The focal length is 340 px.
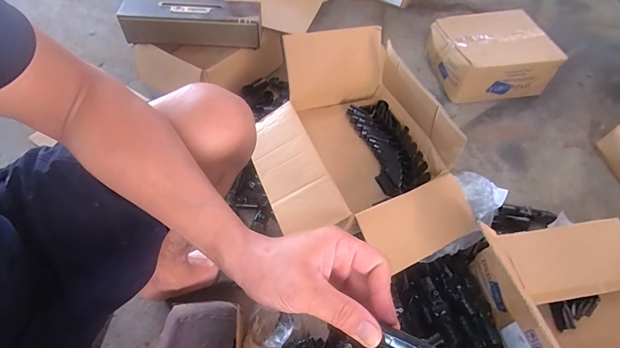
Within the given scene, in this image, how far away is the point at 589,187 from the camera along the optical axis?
0.992 meters

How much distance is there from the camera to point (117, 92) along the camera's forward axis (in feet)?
1.135

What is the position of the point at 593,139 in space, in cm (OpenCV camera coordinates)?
(87.7, -10.6, 110.7)

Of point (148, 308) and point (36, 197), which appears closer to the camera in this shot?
point (36, 197)

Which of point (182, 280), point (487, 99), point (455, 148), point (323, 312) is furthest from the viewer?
point (487, 99)

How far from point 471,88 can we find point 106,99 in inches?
41.20

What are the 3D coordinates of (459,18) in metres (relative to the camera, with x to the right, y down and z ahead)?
(0.500, -0.522, 1.192)

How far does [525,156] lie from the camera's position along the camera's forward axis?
3.330ft

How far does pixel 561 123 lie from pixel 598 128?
0.449ft

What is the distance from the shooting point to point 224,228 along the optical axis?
30.0 centimetres

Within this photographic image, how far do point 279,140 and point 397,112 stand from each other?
1.066 feet

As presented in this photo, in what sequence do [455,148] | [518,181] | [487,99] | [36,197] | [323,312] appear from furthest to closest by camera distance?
[487,99]
[518,181]
[455,148]
[36,197]
[323,312]

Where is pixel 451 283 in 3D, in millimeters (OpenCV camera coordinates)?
(293, 229, 723)

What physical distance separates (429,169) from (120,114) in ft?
2.192

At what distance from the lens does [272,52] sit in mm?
1101

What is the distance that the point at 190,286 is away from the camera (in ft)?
2.163

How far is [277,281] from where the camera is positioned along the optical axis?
26.6 centimetres

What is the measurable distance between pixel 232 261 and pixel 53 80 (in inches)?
9.05

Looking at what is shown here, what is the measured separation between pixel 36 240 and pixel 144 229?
0.392 ft

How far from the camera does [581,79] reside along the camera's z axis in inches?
50.01

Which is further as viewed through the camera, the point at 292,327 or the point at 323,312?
the point at 292,327

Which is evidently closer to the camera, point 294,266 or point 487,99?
point 294,266

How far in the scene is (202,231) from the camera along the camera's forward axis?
303 millimetres
